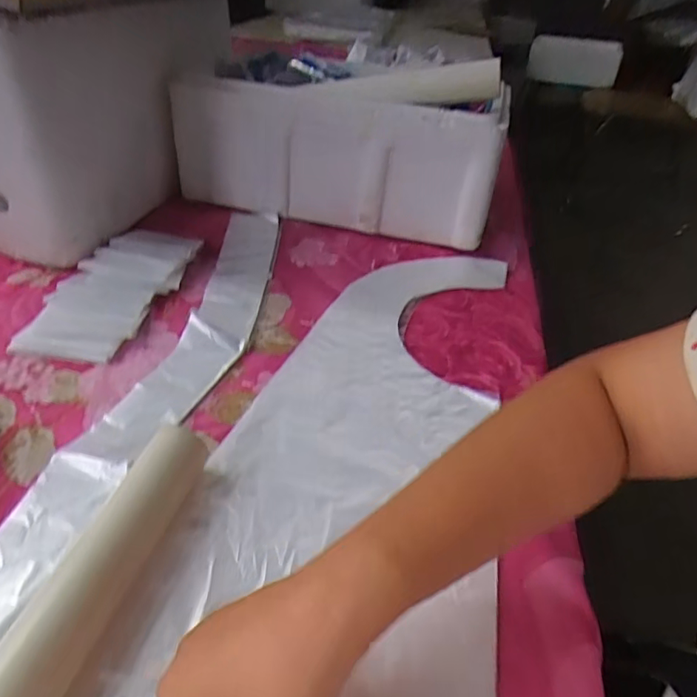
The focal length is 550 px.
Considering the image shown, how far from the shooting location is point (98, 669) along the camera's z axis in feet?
0.918

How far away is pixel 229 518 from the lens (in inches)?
14.13

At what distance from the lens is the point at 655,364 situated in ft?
0.995

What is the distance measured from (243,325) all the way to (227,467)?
161 mm

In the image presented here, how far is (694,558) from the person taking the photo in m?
0.550

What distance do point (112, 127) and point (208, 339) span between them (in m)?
0.275

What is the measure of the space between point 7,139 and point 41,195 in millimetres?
57

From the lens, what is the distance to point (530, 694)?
11.47 inches

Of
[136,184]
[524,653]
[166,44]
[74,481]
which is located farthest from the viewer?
[136,184]

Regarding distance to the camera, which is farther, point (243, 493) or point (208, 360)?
point (208, 360)

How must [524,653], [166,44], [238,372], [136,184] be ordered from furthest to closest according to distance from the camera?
[136,184], [166,44], [238,372], [524,653]

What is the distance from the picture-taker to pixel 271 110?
1.989 ft

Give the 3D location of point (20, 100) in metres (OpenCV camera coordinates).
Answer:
(-0.284, -0.215, 0.476)

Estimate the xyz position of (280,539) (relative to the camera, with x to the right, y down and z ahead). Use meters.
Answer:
(-0.043, 0.122, 0.352)

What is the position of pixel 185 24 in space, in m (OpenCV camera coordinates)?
(-0.179, -0.356, 0.604)

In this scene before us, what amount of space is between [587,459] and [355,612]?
14.8cm

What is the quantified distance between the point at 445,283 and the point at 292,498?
1.071ft

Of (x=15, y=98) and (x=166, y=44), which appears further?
(x=166, y=44)

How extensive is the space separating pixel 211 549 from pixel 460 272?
416mm

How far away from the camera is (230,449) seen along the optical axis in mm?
401

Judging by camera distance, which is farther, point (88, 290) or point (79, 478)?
point (88, 290)

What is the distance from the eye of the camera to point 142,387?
44.0cm

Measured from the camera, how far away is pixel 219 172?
2.241ft
